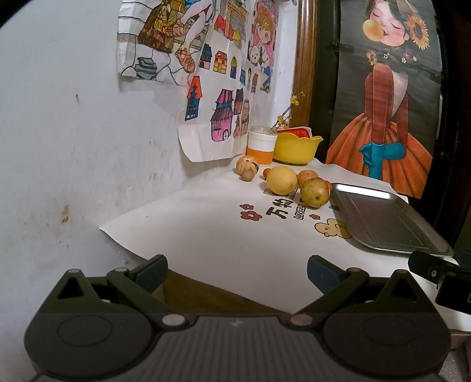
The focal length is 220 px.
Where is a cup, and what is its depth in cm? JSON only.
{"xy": [261, 143], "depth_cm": 58.0}
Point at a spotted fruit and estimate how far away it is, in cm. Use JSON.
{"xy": [247, 164], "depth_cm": 46.6}
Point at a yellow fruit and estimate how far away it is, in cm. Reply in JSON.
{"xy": [281, 179], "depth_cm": 37.9}
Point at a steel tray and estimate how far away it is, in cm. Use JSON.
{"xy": [386, 220], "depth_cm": 34.1}
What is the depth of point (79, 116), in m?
0.17
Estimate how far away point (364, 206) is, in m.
0.40
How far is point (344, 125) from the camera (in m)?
0.90
